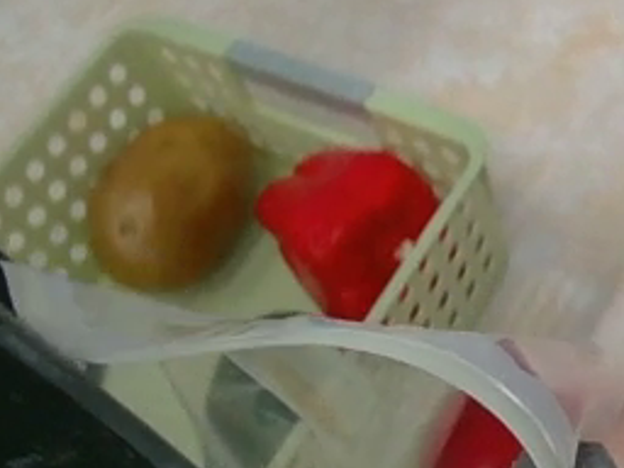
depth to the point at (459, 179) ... 0.438 meters
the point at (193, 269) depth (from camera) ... 0.512 meters
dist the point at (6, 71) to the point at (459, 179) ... 0.343 meters
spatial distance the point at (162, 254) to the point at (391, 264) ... 0.115 meters
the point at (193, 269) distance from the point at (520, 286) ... 0.150 meters
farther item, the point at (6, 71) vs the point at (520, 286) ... the point at (6, 71)
